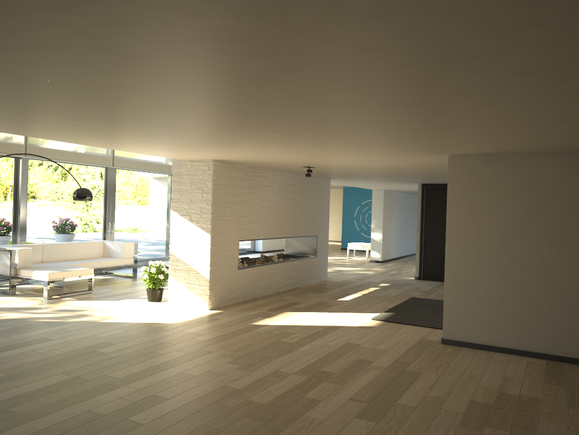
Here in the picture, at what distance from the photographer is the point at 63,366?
13.4 feet

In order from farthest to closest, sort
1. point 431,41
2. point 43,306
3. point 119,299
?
1. point 119,299
2. point 43,306
3. point 431,41

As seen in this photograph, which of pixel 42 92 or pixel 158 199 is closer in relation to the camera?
pixel 42 92

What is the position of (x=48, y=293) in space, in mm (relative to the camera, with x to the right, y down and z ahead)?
(-3295, 1127, 6850)

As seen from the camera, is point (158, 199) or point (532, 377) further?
point (158, 199)

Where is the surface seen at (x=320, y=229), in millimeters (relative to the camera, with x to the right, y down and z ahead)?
(578, 349, 9398)

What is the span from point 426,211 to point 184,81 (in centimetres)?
836

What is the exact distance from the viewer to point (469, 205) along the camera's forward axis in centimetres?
508

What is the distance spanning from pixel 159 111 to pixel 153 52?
1292mm

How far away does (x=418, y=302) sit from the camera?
749cm

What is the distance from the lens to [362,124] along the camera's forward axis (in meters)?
3.55

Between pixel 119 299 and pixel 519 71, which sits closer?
pixel 519 71

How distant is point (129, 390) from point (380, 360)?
2.18 metres

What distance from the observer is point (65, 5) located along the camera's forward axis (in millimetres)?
1588

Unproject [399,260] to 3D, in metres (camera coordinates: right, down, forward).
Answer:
(3.15, 1.41, 14.36)

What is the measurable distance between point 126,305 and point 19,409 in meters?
3.50

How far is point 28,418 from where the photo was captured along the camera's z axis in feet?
10.1

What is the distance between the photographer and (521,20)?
1590 millimetres

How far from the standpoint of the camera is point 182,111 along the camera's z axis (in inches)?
130

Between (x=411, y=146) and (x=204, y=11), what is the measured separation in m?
3.38

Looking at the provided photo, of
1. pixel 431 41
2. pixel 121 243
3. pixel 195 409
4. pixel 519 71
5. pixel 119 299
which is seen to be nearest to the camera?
pixel 431 41

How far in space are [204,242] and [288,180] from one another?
2.24 metres

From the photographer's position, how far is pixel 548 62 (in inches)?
79.0
